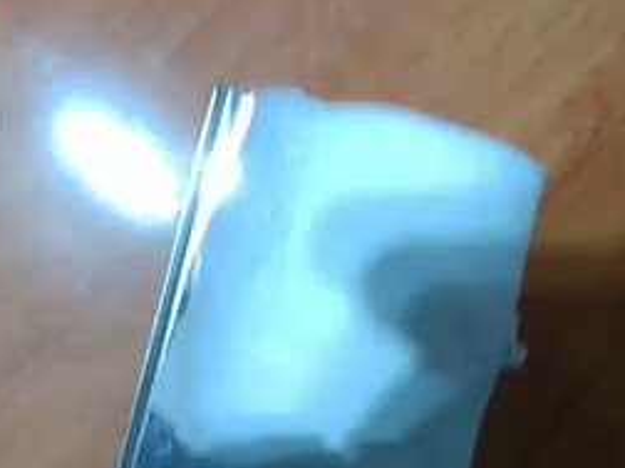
Q1. From this vantage point, how far off is the blurred roll at (348, 305)? I need it in cm. Reply in plain English.
A1. Depth: 31.3 centimetres.

Q2. What distance is pixel (182, 276) from the camera at? I need it in cm. Reply in plain English.
A2. I'd say 42.1 centimetres.

Q3. Is pixel (83, 209) located more distant from the camera compared to pixel (467, 313)? True or false?
A3. true

Q4. Depth of pixel (279, 120) from the viewer? I need it in cm. Reply in plain English.
A4. The depth is 32.7 centimetres.

Q5. Does the gap between the lens and pixel (311, 194) exceed 20 centimetres? True or false?
A5. true

Q6. Say whether pixel (350, 60) is located less than 80 centimetres from the camera that shot this. True or false?
A6. true

